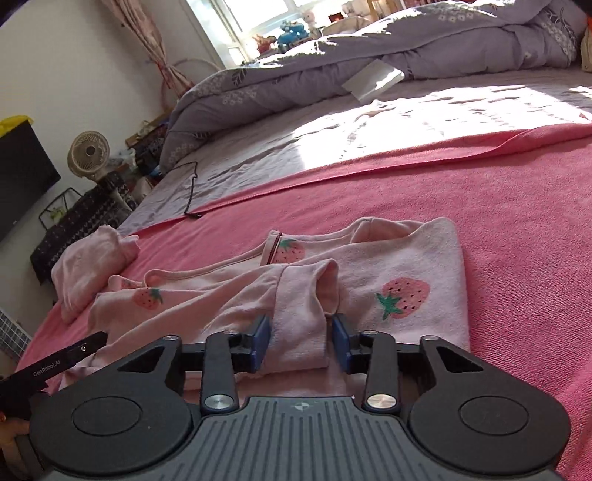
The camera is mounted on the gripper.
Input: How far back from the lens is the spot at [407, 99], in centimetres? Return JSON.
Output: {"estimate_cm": 48.7}
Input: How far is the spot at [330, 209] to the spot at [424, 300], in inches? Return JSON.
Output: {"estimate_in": 6.3}
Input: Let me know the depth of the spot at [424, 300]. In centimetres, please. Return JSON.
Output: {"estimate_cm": 14.1}
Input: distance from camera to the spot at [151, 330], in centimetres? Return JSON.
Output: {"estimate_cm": 17.7}
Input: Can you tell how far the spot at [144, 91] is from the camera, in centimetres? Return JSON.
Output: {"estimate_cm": 194.0}
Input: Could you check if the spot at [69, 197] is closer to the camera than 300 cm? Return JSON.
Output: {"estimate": true}
